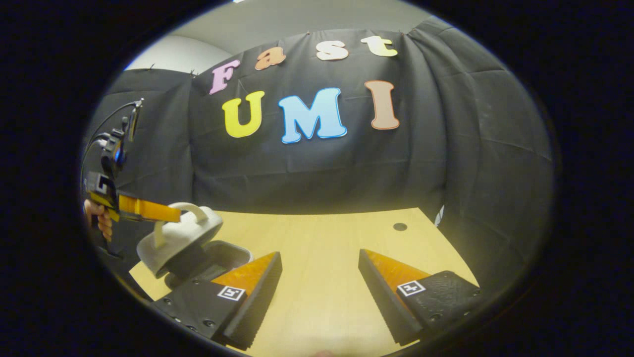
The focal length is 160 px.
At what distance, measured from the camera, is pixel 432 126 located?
57.3 cm

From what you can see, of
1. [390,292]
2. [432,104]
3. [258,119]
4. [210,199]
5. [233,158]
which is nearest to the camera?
[390,292]

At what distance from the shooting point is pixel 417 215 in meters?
0.607

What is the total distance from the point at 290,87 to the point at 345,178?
2.103 feet

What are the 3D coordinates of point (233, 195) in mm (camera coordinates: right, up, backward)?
(-540, -6, -1001)

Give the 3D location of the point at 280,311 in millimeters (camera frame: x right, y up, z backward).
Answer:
(-77, -306, -275)

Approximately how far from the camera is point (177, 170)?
847 millimetres

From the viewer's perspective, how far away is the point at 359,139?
71.5 centimetres

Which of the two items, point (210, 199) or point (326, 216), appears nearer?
point (326, 216)

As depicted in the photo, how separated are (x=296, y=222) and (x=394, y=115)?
28.68 inches

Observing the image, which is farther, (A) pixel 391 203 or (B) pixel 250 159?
(B) pixel 250 159

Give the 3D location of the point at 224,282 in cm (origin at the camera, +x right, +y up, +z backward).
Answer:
(-6.0, -6.8, -8.2)

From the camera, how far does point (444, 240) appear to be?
40.8 cm

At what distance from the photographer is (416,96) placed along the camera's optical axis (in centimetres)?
54.1

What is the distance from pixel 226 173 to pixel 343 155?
2.437 ft

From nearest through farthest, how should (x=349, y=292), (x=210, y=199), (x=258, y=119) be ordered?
1. (x=349, y=292)
2. (x=258, y=119)
3. (x=210, y=199)

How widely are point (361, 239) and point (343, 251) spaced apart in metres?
0.090

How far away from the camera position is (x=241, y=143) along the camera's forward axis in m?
0.871

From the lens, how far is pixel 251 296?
72mm

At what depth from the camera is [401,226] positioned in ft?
1.830

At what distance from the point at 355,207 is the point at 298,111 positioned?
645 mm

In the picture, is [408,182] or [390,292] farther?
[408,182]
